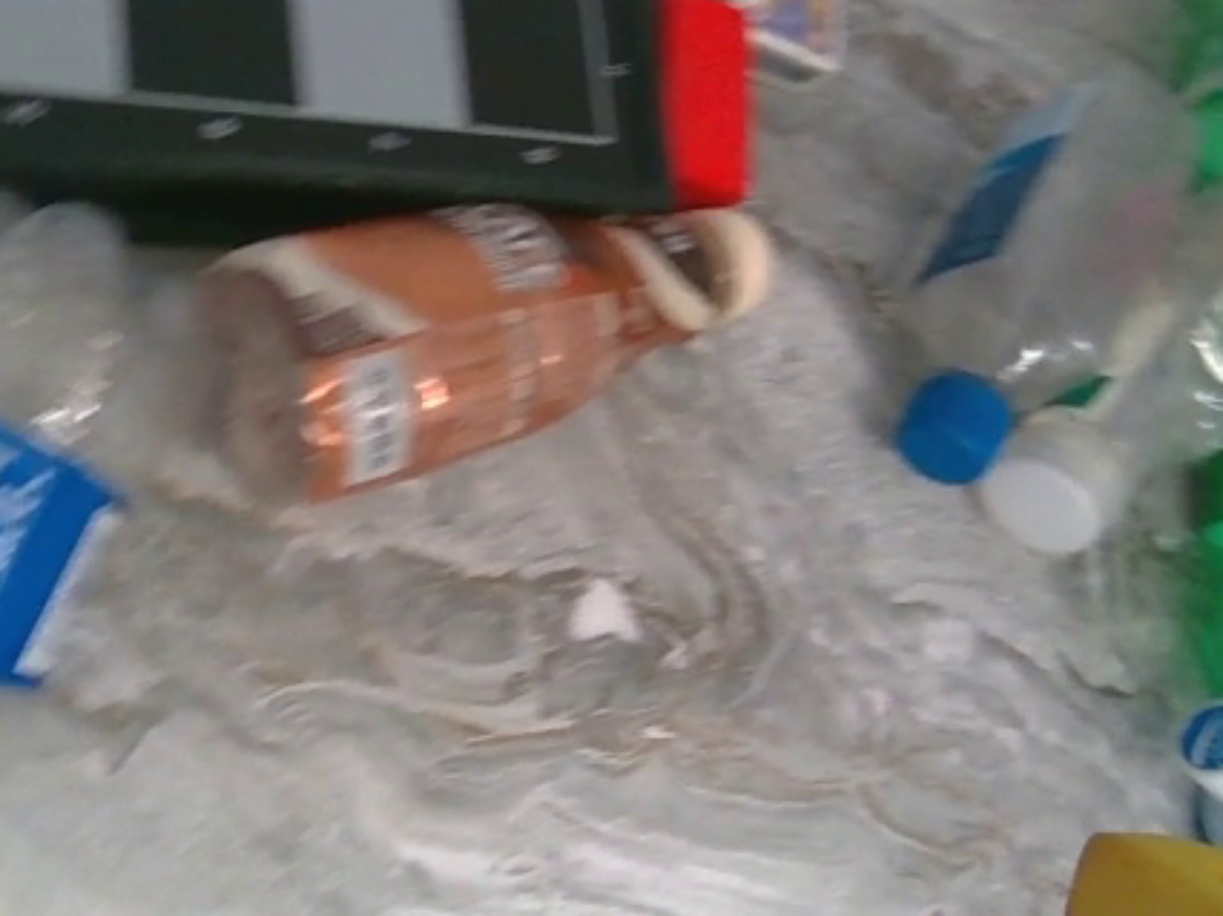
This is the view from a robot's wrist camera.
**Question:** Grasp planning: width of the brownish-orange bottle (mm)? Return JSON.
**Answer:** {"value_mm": 54}

